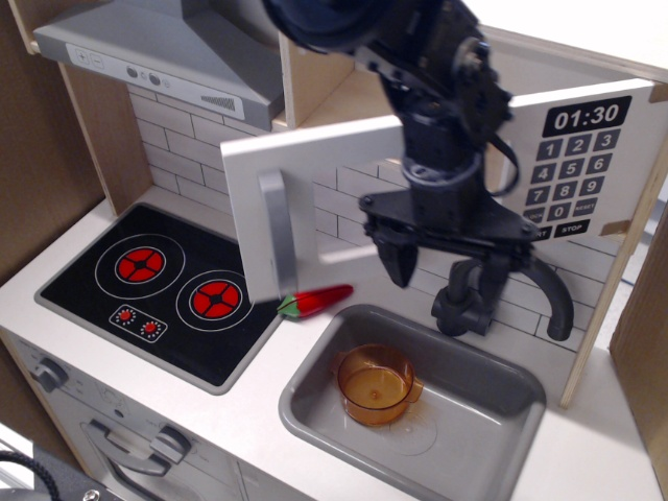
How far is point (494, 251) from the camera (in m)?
0.356
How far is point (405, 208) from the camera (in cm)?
36.9
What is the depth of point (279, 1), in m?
0.207
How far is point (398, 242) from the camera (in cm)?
38.1
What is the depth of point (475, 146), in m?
0.300
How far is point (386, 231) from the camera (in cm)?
37.9
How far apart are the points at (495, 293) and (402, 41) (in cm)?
18.7
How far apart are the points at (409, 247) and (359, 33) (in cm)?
21.6
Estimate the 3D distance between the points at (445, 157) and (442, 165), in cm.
0.7
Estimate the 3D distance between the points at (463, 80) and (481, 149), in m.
0.051
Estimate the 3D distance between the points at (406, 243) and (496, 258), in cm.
6.7
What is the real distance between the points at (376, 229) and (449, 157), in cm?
9.0
